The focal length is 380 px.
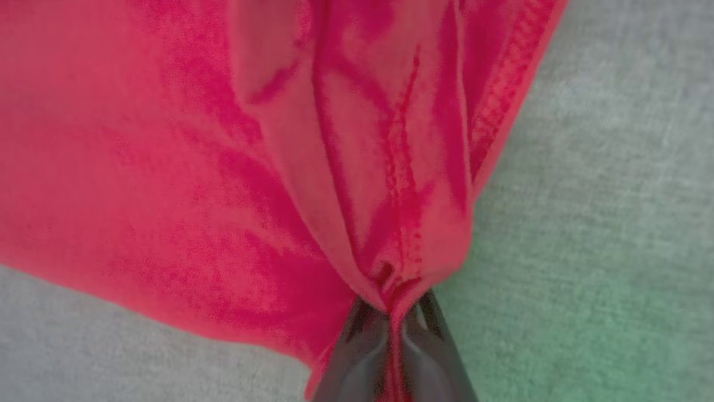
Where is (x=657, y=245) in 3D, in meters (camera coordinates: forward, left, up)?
(0.076, -0.065, -0.010)

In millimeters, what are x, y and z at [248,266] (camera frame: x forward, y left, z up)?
(105, 30, -18)

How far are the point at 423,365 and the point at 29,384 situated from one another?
17.8 centimetres

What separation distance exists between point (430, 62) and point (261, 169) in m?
0.049

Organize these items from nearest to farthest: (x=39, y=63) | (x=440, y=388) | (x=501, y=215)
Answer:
(x=440, y=388), (x=501, y=215), (x=39, y=63)

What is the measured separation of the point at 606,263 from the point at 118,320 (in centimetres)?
14.6

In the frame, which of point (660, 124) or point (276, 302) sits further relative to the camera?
point (276, 302)

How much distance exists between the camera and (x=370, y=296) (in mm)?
84

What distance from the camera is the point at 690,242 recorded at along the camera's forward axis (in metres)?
0.074

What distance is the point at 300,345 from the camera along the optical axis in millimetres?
101

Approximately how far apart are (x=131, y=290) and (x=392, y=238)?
0.085m

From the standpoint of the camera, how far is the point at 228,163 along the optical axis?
102 millimetres

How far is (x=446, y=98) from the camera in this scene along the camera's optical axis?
80 mm

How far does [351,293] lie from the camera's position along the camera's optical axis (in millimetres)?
95

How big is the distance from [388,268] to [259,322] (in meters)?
0.042

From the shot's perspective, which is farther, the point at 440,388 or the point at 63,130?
the point at 63,130

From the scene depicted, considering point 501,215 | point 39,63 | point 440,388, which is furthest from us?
point 39,63

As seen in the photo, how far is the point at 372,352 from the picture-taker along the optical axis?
0.070m

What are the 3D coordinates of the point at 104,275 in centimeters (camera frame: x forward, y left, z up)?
(12.1, 7.8, -2.3)

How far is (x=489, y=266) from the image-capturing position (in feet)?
0.287

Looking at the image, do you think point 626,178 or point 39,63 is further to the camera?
point 39,63

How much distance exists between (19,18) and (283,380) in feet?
0.429

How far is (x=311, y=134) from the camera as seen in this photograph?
0.294 ft
